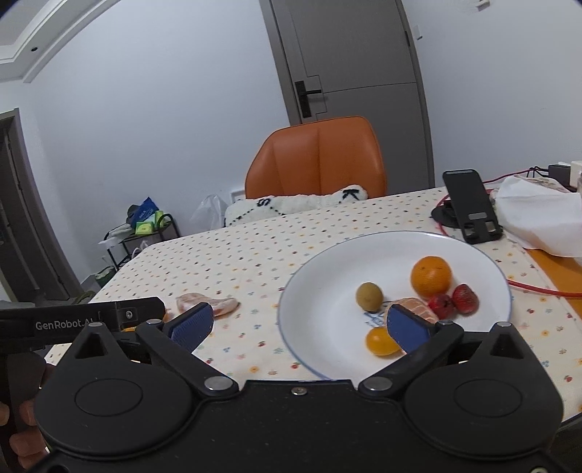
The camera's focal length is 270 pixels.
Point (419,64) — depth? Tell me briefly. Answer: I'd estimate 4.4 ft.
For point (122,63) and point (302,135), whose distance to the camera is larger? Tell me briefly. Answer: Point (122,63) is more distant.
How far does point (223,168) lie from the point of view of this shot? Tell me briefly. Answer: Maybe 5.7 ft.
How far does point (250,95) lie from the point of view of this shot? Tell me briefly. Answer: Roughly 5.0 ft from the viewpoint.
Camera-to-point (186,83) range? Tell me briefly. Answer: Approximately 4.8 ft.
